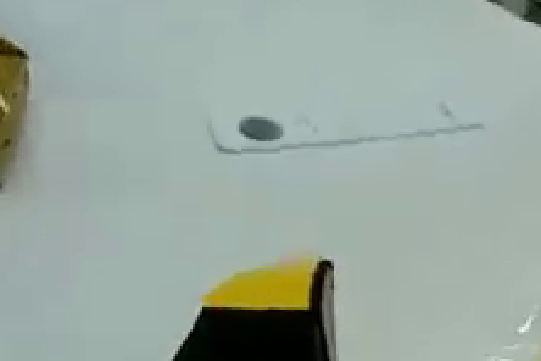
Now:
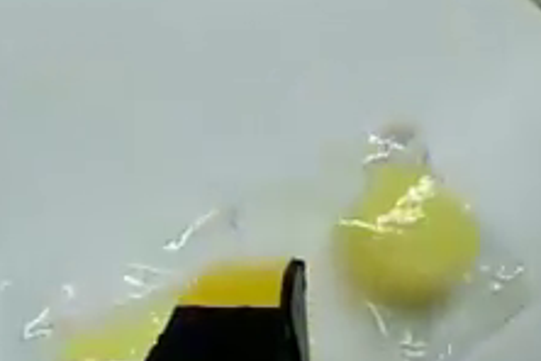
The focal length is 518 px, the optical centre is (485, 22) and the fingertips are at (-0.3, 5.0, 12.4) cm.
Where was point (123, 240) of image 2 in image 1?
[466, 341]
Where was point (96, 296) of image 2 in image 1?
out of view
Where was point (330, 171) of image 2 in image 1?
out of view
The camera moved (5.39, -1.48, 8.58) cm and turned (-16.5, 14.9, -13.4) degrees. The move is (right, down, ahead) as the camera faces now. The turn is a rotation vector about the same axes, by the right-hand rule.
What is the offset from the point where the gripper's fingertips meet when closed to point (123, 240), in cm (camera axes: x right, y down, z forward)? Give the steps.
In image 1: (466, 341)
Lens distortion: too large to triangulate
Depth ≈ 18.7 cm
Right of the camera ≈ -17.4 cm
Down from the camera ≈ 10.5 cm
Offset = (right, down, depth) - fingertips = (-17.4, 10.5, 18.7) - (-0.3, 5.0, 12.4) = (-17.1, 5.5, 6.3) cm
Between the fingers? no
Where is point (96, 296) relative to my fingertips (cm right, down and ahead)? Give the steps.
In image 1: out of view, so can't triangulate
Depth ≈ 15.5 cm
Right of the camera ≈ -17.2 cm
Down from the camera ≈ 12.1 cm
Offset = (right, down, depth) - fingertips = (-17.2, 12.1, 15.5) - (-0.3, 5.0, 12.4) = (-16.9, 7.1, 3.1) cm
Between the fingers? no
